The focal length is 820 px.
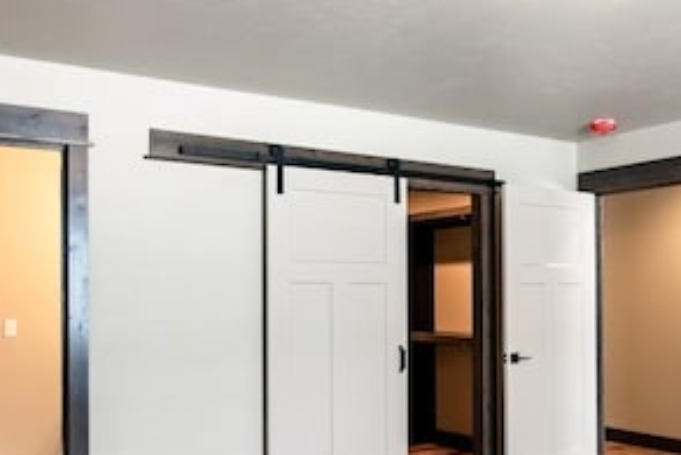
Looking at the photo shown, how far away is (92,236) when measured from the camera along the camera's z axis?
4.10m

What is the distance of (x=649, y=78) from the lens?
4069 mm

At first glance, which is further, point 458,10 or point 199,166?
point 199,166

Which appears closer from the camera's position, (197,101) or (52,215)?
(197,101)

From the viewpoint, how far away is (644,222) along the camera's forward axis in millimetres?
6931

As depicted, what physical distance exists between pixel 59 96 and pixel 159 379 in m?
1.44

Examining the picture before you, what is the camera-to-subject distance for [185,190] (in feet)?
14.2

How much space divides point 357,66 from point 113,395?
199 centimetres

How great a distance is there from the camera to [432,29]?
3.42 metres

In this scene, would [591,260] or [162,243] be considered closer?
[162,243]

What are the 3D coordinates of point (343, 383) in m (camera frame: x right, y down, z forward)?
(0.03, 0.91, 4.68)

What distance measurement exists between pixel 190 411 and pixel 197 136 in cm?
142

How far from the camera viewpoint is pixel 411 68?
13.2 feet

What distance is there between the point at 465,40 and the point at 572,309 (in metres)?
2.64

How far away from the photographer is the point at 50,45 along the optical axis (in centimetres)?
380

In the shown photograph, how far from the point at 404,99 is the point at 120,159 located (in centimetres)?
156

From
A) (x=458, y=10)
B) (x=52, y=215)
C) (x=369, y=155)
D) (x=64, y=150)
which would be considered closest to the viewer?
(x=458, y=10)

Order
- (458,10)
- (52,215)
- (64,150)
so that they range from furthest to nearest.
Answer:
1. (52,215)
2. (64,150)
3. (458,10)

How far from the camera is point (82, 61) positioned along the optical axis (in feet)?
13.3

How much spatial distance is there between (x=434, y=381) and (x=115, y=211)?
4.04 metres

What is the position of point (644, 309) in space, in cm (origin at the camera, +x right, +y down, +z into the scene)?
(268, 71, 690)

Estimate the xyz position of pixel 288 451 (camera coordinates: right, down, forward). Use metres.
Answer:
(-0.28, 1.23, 4.45)

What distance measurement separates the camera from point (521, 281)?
5263mm
